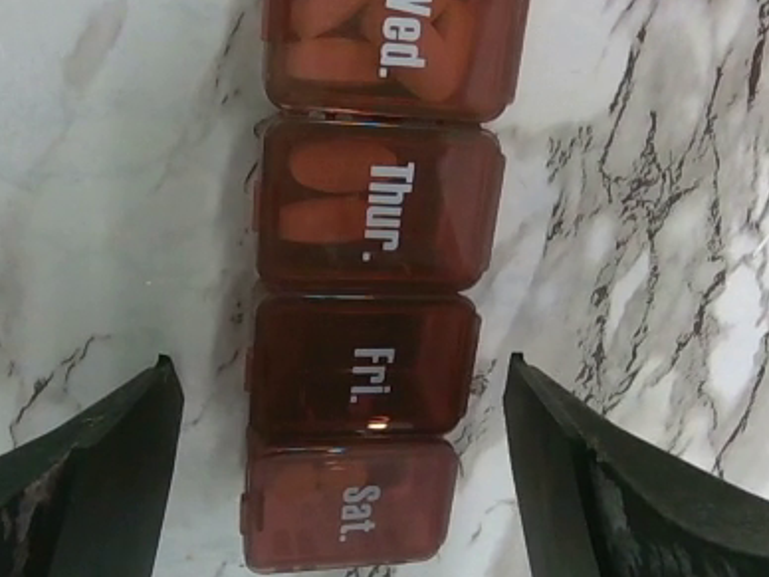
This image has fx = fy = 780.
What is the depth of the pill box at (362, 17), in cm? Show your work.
Real span: about 4.0 cm
Edges: (266, 7), (522, 36)
Apparent span = sqrt((522 - 266)^2 + (36 - 7)^2) = 258 px
Distance = focal length * real span / apparent span = 780 * 4.0 / 258 = 12.1 cm
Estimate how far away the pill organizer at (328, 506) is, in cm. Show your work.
Real span: about 3.9 cm
Edges: (242, 503), (450, 505)
Apparent span = sqrt((450 - 242)^2 + (505 - 503)^2) = 208 px
Distance = focal length * real span / apparent span = 780 * 3.9 / 208 = 14.6 cm
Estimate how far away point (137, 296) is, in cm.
14.6
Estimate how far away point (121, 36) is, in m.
0.130
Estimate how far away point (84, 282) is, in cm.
14.3
